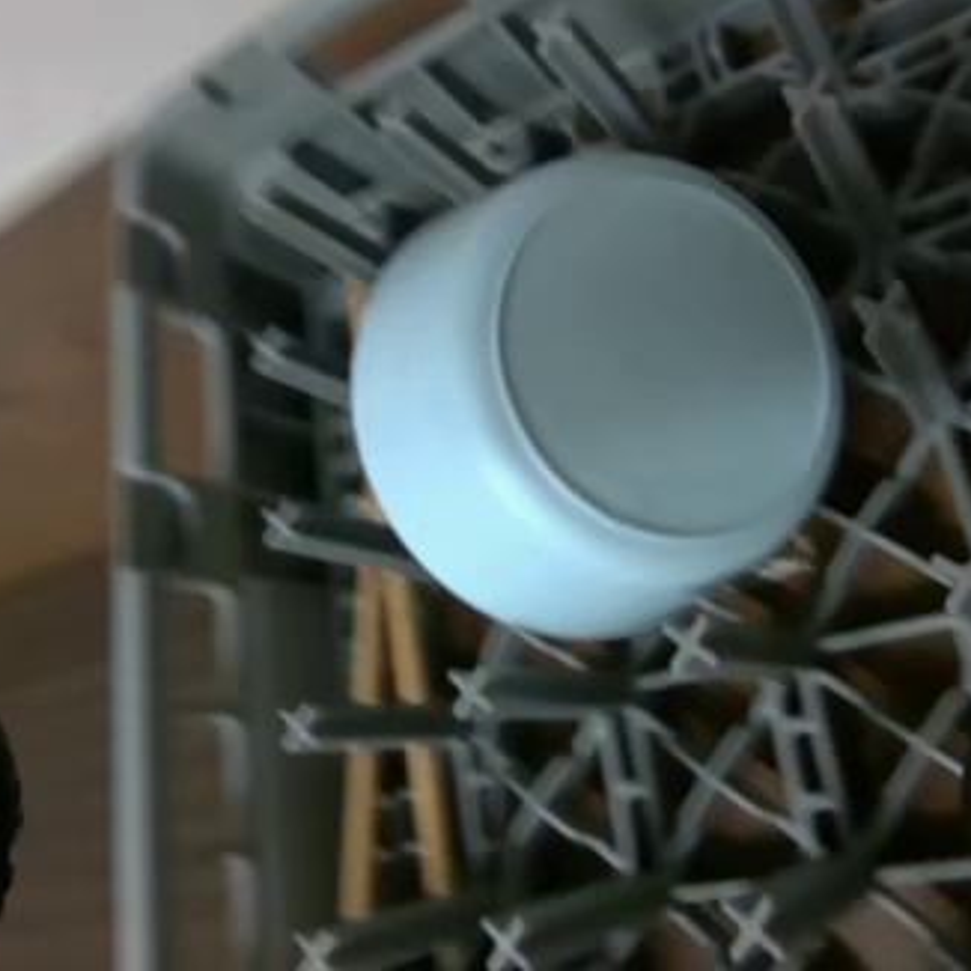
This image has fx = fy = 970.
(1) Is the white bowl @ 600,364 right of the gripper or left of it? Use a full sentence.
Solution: With the gripper as reference, the white bowl @ 600,364 sits to the right.
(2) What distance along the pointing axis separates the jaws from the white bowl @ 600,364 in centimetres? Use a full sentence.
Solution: The approach-axis offset between the TCP and the white bowl @ 600,364 is 11.7 centimeters.
